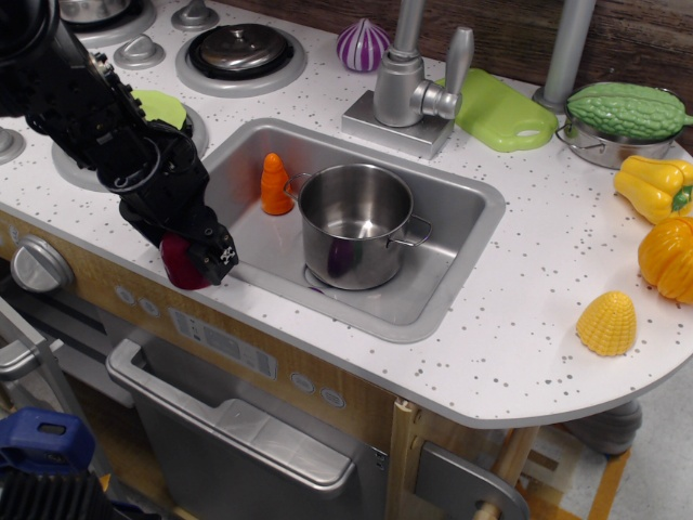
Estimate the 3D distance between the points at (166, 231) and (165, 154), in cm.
11.0
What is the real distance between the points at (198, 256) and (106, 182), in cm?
7.3
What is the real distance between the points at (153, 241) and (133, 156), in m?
0.121
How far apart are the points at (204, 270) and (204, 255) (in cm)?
1.9
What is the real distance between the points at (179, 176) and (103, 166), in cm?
5.3
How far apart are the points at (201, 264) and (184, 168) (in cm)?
6.3
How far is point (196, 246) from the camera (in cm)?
42.4
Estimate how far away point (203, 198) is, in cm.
42.4
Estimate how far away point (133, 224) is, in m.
0.459
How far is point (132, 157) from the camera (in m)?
0.371
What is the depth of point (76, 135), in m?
0.369
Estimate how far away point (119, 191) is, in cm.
37.9
